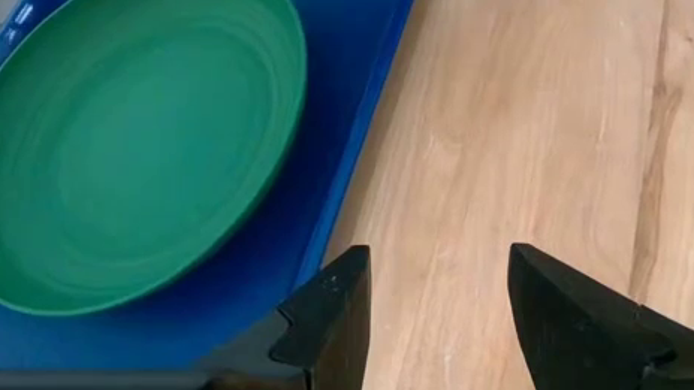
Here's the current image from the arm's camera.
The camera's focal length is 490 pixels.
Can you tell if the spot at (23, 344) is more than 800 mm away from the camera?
Nope.
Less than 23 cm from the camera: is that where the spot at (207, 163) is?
Nope.
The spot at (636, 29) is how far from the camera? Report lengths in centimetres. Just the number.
25.8
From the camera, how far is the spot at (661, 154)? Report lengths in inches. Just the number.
9.0
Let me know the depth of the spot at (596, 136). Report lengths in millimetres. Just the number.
243
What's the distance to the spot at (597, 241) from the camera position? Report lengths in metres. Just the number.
0.223
